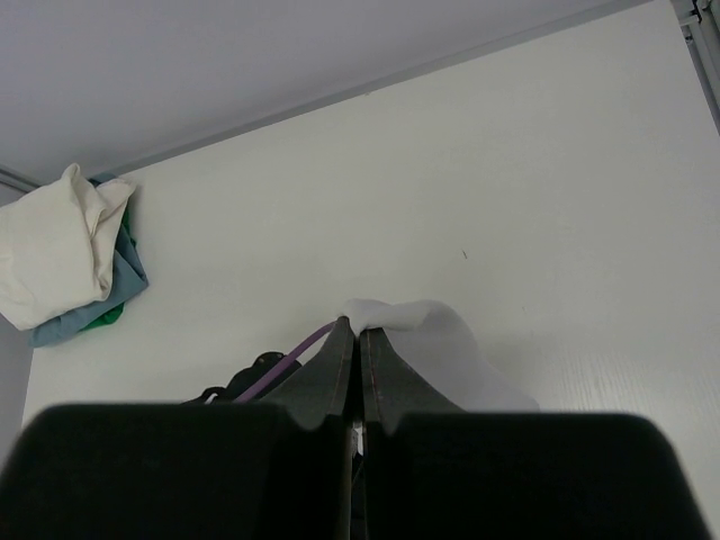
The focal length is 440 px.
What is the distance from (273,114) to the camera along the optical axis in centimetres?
75.0

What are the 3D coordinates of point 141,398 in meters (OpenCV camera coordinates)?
(-0.346, 0.193, 0.685)

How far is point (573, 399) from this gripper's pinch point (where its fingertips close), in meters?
0.411

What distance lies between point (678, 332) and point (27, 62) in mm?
895

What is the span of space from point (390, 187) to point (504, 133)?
165mm

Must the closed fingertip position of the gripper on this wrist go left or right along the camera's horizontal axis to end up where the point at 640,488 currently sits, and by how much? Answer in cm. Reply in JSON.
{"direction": "right", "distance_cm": 2.0}

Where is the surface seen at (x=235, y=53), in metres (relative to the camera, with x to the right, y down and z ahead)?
(-0.180, -0.319, 0.624)

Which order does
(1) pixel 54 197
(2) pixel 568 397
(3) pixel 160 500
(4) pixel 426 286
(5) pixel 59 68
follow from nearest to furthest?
1. (3) pixel 160 500
2. (2) pixel 568 397
3. (4) pixel 426 286
4. (5) pixel 59 68
5. (1) pixel 54 197

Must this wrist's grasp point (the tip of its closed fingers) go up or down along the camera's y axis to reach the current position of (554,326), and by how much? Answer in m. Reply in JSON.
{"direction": "down", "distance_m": 0.040}

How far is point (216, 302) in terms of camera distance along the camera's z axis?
0.677m

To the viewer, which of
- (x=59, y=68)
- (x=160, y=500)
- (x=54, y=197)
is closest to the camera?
(x=160, y=500)

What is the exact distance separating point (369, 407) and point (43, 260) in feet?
2.644

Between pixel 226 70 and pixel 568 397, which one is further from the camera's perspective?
pixel 226 70

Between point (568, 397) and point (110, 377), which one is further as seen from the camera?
point (110, 377)

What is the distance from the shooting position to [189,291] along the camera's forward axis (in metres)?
0.703

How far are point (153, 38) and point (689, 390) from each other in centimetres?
76.9

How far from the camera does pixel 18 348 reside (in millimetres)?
831

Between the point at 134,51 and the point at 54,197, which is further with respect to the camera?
the point at 54,197

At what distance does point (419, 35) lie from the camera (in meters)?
0.616

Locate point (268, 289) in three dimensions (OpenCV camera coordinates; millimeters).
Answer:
(-137, 20, 648)

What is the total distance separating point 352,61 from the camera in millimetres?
654

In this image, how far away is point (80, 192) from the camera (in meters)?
0.724

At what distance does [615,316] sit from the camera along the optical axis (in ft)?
1.557

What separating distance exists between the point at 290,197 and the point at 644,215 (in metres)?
0.469

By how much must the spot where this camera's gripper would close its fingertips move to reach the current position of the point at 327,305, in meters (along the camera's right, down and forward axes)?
(-0.044, 0.023, 0.456)

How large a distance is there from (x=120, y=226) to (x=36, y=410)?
35.6 cm

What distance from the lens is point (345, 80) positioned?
690mm
